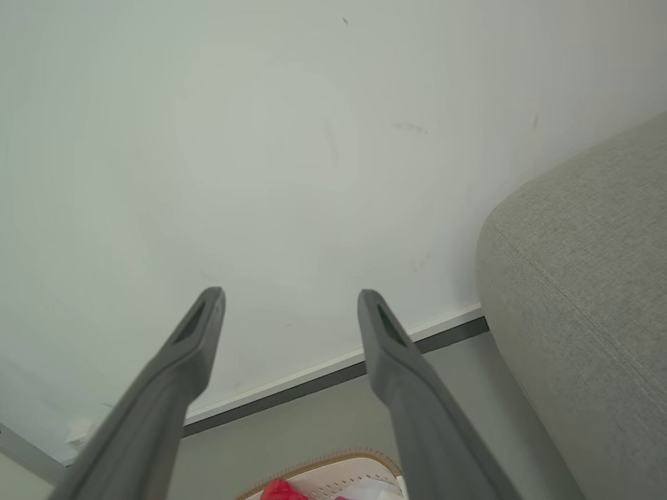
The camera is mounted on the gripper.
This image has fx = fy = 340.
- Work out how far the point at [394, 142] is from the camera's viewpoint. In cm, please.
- 53.6 cm
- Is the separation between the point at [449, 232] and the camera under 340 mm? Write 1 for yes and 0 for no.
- 0
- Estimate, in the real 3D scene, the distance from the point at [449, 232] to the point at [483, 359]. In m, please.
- 0.259 m
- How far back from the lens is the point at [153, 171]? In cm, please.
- 53.6 cm
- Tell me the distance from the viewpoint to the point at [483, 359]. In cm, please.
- 66.1 cm
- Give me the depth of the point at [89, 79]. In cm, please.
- 47.1 cm
